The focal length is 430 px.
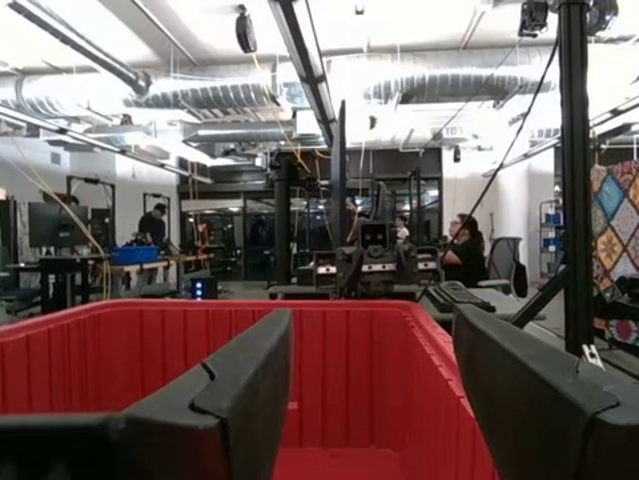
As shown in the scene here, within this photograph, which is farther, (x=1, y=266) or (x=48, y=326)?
(x=1, y=266)

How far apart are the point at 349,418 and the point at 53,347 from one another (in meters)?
0.36

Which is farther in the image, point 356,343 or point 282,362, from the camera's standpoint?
point 356,343

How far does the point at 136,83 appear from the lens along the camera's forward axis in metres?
4.47

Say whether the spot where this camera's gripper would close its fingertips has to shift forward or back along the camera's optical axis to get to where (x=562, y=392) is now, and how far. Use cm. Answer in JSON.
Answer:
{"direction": "back", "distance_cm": 4.6}

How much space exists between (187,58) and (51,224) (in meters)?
2.13

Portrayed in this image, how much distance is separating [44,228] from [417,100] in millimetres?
3872

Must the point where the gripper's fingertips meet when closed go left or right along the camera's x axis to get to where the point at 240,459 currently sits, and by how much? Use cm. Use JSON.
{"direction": "left", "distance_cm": 2.4}

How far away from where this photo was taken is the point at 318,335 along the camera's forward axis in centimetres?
56.0

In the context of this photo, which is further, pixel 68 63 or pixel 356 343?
pixel 68 63

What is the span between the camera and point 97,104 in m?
4.78

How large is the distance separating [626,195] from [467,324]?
422.5 cm

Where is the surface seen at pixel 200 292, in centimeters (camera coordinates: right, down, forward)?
(-158.1, 70.3, 577.0)

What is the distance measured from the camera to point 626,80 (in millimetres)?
4018

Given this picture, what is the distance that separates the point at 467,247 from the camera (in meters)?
3.41

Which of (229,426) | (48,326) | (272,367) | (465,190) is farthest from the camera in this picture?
(465,190)

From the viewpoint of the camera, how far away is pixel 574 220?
0.71m

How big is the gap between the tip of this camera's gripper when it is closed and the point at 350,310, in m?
0.46

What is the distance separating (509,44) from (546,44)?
34.1 centimetres

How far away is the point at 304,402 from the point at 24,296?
5181mm

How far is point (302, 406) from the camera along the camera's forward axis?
0.55 metres

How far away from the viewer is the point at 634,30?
12.636 ft

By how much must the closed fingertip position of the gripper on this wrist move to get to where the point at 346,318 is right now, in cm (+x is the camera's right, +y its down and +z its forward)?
(2.3, 8.1, 45.2)

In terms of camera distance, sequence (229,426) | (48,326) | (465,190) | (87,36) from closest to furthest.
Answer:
(229,426)
(48,326)
(87,36)
(465,190)

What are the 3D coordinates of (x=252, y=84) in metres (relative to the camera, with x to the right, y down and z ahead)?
(-0.696, -1.613, 4.512)

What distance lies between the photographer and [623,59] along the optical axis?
3987mm

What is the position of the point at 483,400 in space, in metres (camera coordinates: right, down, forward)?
(0.034, 0.033, 0.088)
